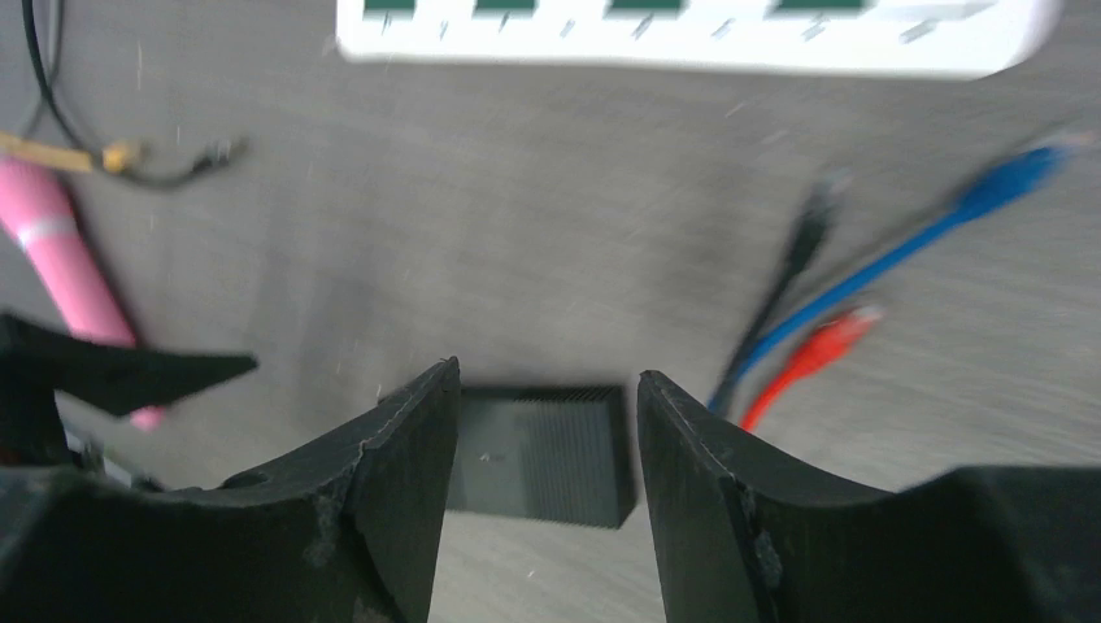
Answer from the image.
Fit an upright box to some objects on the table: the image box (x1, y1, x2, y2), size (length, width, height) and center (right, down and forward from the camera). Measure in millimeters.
- blue ethernet cable: [734, 132, 1091, 383], [141, 14, 15], [140, -24, 224] mm

